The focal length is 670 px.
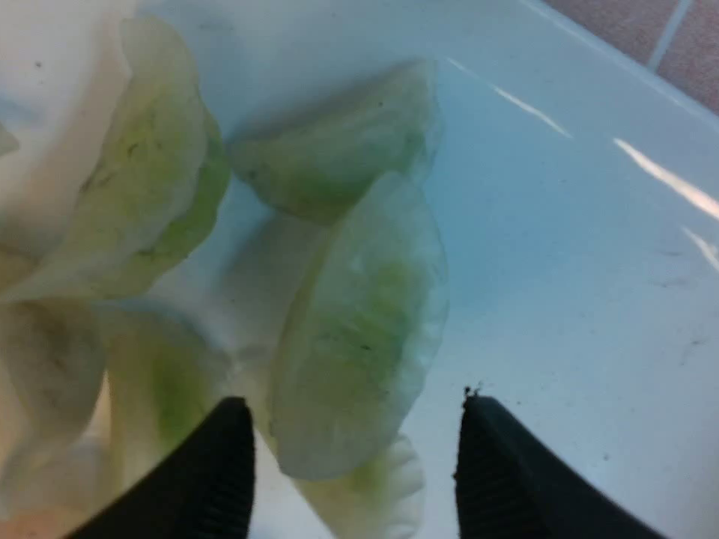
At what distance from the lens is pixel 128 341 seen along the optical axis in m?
0.14

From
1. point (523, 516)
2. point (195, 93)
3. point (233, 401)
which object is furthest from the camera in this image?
point (195, 93)

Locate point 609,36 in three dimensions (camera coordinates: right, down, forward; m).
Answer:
(0.055, -0.052, 0.153)

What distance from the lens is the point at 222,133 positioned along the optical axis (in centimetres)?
14.1

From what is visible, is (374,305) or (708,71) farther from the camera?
(708,71)

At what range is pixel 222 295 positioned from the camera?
14.4 cm

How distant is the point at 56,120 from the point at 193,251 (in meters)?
0.04

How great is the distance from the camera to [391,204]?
133 millimetres

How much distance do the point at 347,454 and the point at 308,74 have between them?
7.9 centimetres

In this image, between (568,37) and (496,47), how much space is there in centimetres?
1.5

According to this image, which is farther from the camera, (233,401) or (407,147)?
(407,147)

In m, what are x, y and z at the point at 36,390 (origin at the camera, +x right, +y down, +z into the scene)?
(-0.061, 0.023, 0.127)

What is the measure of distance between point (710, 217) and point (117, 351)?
0.13 metres

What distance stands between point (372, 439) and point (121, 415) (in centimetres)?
5.0

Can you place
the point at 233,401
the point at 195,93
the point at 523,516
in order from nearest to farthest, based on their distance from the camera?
the point at 523,516
the point at 233,401
the point at 195,93

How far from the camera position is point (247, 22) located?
0.465 ft

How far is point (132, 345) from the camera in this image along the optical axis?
13.5 centimetres

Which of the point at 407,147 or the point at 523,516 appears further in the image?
the point at 407,147

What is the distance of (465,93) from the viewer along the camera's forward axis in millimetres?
147

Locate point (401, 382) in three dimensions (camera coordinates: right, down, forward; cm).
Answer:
(0.8, 2.2, 13.0)

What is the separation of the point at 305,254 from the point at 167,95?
4.3 cm

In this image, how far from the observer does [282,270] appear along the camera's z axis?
0.15 m

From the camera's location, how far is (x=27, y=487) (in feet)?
0.44
